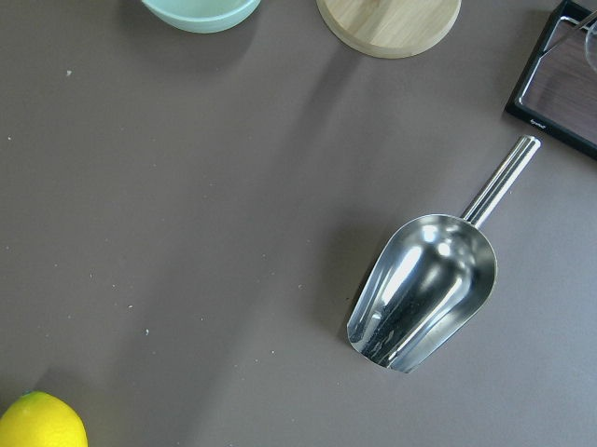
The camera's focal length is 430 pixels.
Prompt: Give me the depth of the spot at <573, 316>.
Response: About 40.9 cm.

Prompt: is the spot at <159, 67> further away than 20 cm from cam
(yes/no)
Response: Yes.

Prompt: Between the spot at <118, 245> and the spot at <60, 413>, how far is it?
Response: About 14.3 cm.

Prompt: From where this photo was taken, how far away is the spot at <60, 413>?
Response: About 34.3 cm.

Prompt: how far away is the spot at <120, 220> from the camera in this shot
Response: About 39.7 cm.

